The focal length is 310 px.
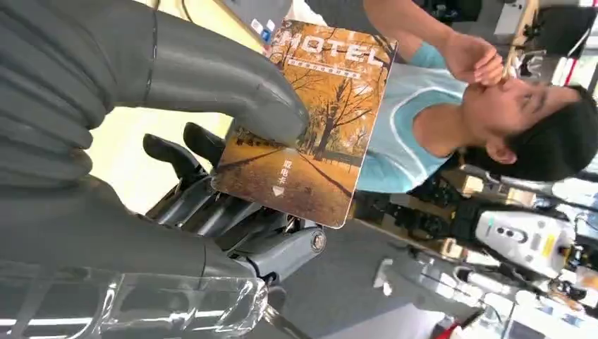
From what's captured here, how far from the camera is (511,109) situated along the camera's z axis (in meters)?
0.587

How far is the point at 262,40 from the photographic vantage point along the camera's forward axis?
0.584 meters

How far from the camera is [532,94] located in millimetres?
569

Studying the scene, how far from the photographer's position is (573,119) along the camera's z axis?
0.528 meters

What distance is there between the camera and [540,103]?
21.98 inches

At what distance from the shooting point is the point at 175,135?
0.526 meters

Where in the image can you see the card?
[310,120]
